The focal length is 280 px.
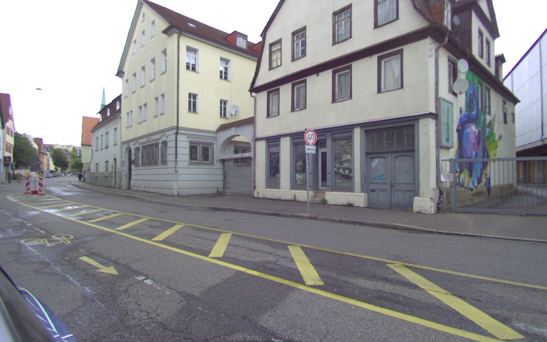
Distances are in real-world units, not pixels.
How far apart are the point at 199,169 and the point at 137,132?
25.8 feet

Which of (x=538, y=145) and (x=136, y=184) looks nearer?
(x=136, y=184)

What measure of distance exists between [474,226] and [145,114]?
22.8 m

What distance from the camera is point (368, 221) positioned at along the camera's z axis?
359 inches

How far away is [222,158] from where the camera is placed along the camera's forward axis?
20.5 meters

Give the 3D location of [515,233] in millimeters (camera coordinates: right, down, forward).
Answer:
(6337, 1583, 7307)

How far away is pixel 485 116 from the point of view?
1551 centimetres

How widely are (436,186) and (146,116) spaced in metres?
20.3

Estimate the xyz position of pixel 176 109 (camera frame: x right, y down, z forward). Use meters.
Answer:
(-6.21, -3.94, 18.96)

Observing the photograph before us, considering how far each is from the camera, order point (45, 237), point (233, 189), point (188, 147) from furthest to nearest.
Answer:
point (233, 189), point (188, 147), point (45, 237)

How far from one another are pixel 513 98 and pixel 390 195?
1555 centimetres

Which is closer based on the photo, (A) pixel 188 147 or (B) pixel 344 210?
(B) pixel 344 210

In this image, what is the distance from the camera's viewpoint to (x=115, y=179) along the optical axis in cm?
2888

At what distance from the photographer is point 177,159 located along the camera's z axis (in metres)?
19.0

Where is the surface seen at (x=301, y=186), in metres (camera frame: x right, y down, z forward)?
(1.71, 0.83, 14.95)

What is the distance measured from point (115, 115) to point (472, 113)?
2967 cm

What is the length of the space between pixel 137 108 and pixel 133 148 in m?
3.44

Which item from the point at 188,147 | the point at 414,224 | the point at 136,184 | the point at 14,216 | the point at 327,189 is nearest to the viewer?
the point at 414,224

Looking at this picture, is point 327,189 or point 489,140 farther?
point 489,140

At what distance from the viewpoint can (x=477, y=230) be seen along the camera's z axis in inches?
307

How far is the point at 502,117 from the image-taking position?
18.2 metres

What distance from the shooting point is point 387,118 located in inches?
457

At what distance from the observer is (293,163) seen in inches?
611
